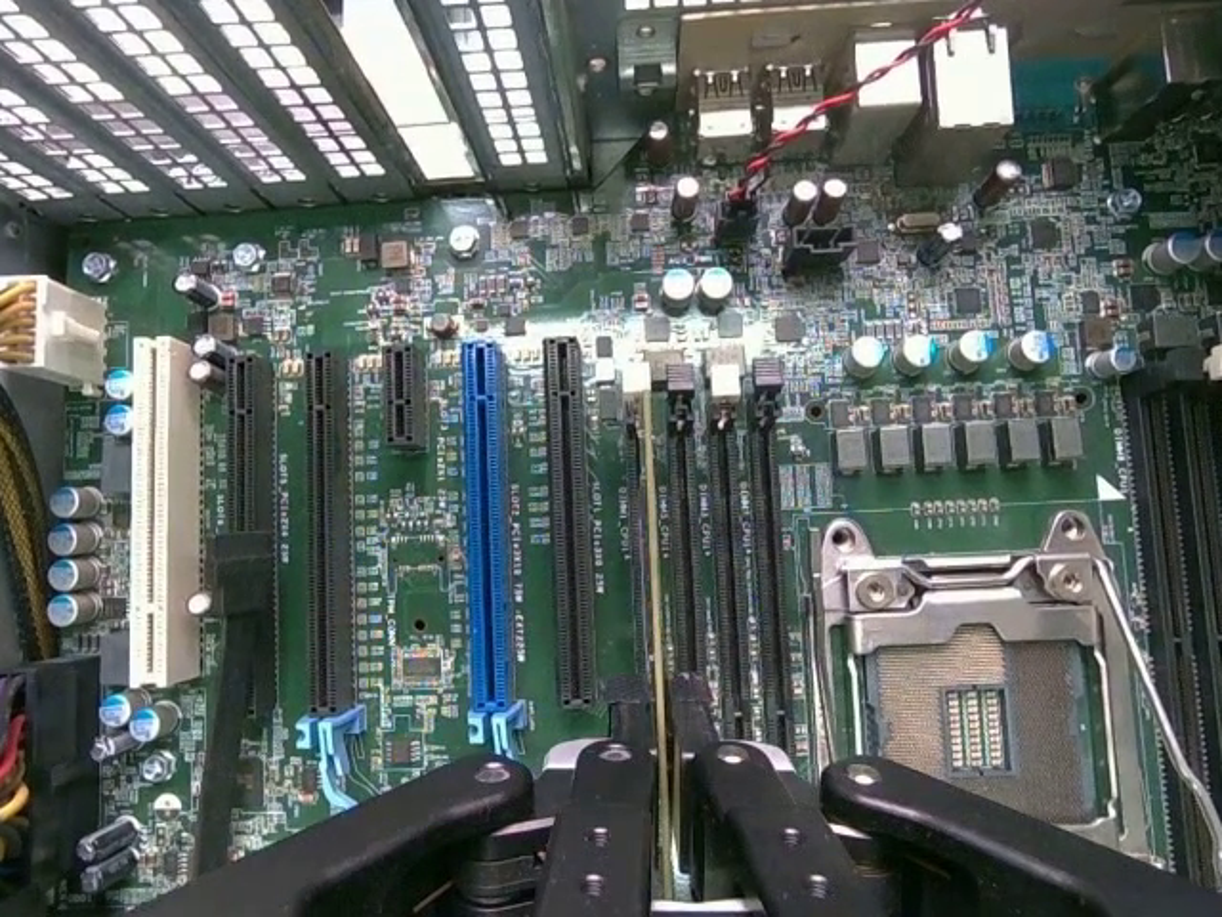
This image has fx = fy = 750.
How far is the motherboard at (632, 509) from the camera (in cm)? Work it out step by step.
Actual span ~ 26.5 cm
Edges: (103, 531), (1131, 489)
Apparent span = sqrt((1131 - 103)**2 + (531 - 489)**2) = 1029 px
Depth = focal length * actual span / apparent span = 750 * 26.5 / 1029 = 19.3 cm
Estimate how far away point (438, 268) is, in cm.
20.0
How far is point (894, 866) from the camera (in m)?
0.10
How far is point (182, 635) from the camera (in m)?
0.18
